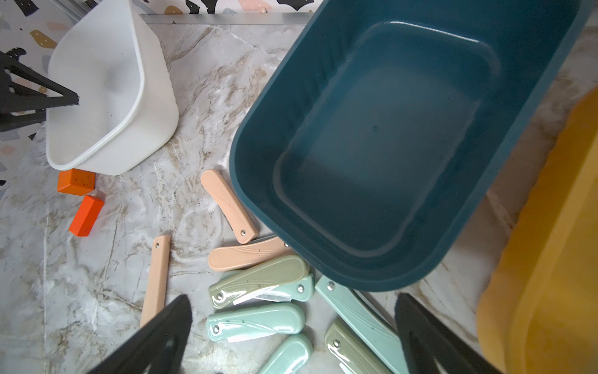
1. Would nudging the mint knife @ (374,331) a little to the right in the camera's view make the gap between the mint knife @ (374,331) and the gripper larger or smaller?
larger
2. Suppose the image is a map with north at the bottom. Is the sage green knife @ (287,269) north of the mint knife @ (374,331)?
no
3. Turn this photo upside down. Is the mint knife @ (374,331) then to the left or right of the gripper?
left
